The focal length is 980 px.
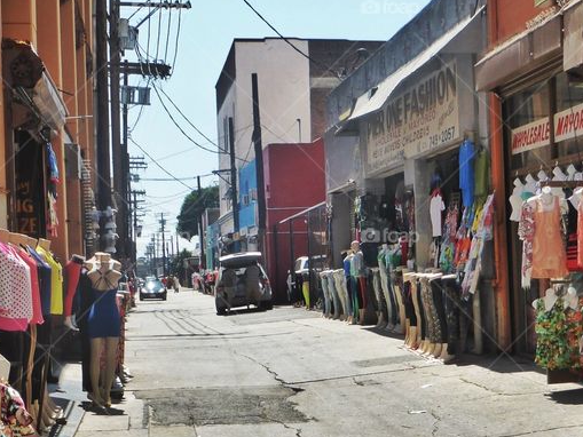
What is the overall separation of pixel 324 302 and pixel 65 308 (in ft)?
47.1

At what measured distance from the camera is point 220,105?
72.7 m

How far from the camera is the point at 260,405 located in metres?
10.5

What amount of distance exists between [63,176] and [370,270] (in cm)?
663

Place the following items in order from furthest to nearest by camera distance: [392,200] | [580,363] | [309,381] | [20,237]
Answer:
1. [392,200]
2. [309,381]
3. [580,363]
4. [20,237]

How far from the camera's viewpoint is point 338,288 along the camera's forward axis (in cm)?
2250

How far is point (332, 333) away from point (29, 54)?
918 centimetres

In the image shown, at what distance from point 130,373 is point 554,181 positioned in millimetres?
6577

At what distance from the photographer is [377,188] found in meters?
22.0

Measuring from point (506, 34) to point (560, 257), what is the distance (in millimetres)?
4498

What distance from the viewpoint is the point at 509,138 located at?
1317 cm

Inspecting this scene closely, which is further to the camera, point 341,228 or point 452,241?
point 341,228

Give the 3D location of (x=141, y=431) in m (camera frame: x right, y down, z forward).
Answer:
(-1.42, 2.02, 9.34)

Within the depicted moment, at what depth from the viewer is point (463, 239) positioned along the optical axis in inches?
561

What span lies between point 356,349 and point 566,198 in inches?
242

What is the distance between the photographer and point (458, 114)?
14.5 metres

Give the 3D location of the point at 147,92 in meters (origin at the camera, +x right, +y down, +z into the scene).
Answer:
(-5.19, -4.57, 36.28)

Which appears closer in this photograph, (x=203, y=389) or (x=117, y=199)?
(x=203, y=389)

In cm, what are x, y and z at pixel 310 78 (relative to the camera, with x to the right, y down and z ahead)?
(119, -831, 5865)

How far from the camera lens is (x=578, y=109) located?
36.6 ft

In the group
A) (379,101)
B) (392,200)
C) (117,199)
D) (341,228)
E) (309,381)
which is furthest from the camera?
(117,199)

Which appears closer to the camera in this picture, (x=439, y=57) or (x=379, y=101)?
(x=439, y=57)

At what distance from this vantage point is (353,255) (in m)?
20.6
